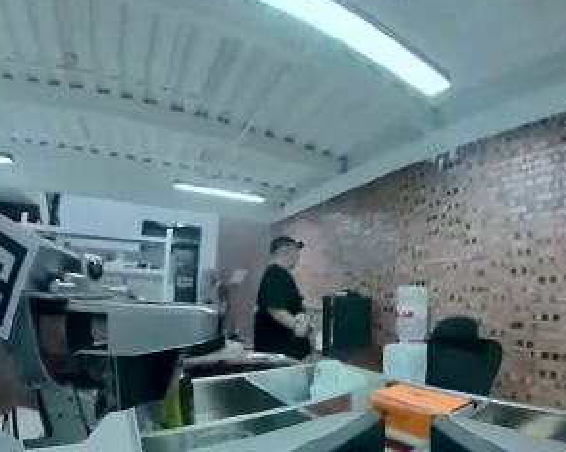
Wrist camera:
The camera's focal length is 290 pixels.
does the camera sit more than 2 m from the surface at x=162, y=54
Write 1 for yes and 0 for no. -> 1
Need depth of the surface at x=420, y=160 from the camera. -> 3.38 m
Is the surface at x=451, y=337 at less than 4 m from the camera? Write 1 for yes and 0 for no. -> 1
